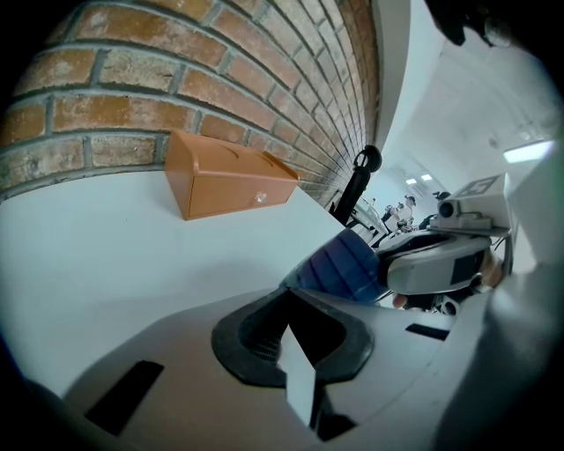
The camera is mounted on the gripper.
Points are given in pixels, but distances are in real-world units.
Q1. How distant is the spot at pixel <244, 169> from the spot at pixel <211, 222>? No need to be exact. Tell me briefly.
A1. Best guess: 9 centimetres.

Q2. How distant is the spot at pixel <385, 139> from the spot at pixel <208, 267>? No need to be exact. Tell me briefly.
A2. Best guess: 151 centimetres.

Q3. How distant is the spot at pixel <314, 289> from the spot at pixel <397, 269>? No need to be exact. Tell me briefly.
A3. Best guess: 7 centimetres.

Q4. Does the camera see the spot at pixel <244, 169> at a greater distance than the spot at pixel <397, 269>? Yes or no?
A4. Yes.

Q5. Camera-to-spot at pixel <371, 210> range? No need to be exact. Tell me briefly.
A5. Depth: 143 centimetres.

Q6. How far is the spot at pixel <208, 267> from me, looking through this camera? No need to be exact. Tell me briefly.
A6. 13 centimetres, roughly.

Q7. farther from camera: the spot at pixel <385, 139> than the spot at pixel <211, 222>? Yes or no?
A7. Yes.

